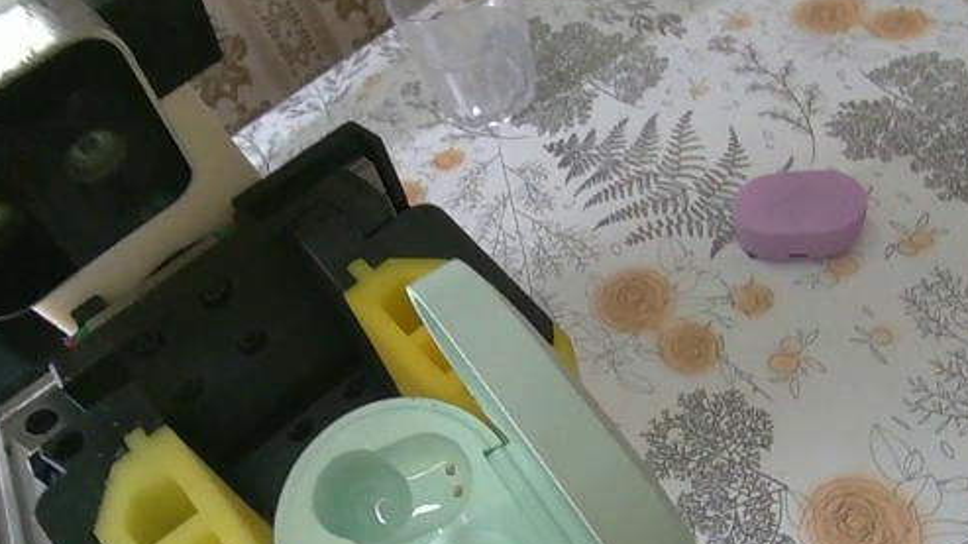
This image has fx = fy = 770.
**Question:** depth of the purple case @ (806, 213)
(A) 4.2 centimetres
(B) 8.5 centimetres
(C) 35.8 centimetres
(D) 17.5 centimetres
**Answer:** C

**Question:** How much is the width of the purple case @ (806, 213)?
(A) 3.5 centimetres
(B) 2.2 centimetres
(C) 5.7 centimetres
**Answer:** C

